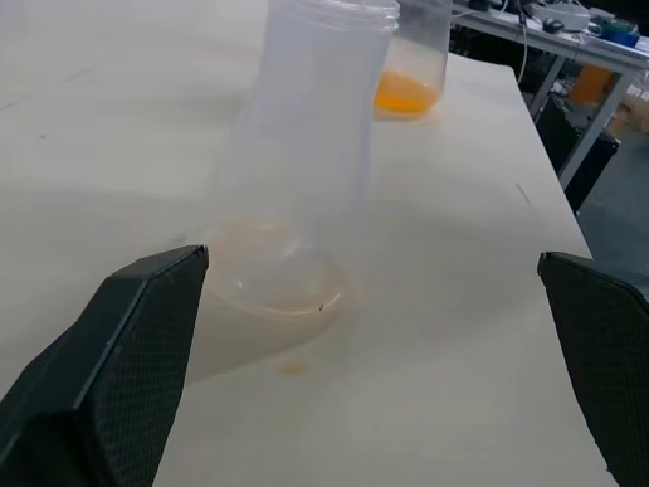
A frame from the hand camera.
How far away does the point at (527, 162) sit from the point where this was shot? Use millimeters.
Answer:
The camera sees the point at (527, 162) at a depth of 466 millimeters.
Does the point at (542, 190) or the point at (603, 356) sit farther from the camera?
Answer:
Between the point at (542, 190) and the point at (603, 356), the greater distance from the camera belongs to the point at (542, 190).
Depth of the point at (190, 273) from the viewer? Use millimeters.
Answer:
The point at (190, 273) has a depth from the camera of 93 millimeters.
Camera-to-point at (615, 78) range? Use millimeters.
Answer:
The distance between the lens and the point at (615, 78) is 1284 millimeters.
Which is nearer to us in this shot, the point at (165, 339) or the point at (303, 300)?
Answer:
Of the point at (165, 339) and the point at (303, 300), the one in front from the camera's view is the point at (165, 339).
